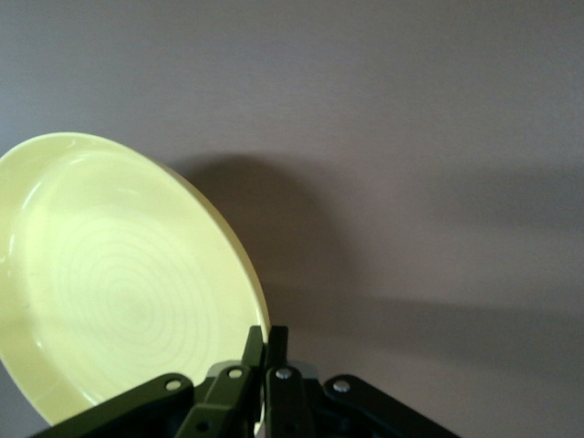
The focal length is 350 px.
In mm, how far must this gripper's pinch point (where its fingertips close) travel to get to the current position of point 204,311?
42

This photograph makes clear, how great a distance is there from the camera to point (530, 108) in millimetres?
163

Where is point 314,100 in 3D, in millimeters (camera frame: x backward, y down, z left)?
(-193, -66, -11)

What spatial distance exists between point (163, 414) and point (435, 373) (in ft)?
0.529

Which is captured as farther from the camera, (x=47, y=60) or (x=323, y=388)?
(x=47, y=60)

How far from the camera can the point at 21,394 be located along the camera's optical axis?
337 millimetres

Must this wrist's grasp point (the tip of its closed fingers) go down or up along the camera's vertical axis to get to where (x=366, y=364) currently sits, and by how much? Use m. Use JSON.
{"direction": "down", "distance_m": 0.029}

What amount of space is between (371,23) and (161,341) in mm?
204

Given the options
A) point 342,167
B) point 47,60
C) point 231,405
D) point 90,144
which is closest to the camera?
point 231,405

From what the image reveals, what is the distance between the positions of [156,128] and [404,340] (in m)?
0.203

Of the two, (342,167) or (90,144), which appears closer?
(90,144)

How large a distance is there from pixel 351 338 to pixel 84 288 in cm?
16.3

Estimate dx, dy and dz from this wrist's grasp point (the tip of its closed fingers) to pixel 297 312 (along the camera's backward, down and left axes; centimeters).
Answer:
(-5.8, -0.2, -1.2)

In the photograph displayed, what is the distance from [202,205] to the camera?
14.7cm

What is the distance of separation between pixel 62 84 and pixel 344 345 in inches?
10.26

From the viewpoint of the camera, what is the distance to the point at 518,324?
0.606 feet

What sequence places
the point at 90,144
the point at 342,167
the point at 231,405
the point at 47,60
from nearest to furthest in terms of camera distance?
the point at 231,405, the point at 90,144, the point at 342,167, the point at 47,60

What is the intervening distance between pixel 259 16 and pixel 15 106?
20.5 centimetres

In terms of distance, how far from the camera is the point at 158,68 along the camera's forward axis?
0.718ft

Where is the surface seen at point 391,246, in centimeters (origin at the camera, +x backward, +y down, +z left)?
(-19.6, 1.5, -5.4)

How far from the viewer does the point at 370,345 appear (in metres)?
0.213

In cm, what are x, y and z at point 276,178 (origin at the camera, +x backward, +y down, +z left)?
(-20.8, -2.5, 1.1)

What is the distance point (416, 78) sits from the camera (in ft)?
0.576

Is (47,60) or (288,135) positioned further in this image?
(47,60)

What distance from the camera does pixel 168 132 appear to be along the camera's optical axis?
8.87 inches

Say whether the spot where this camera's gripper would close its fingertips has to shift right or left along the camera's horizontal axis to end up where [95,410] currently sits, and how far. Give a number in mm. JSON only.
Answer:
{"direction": "left", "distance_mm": 46}

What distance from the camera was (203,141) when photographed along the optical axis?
21.8 cm
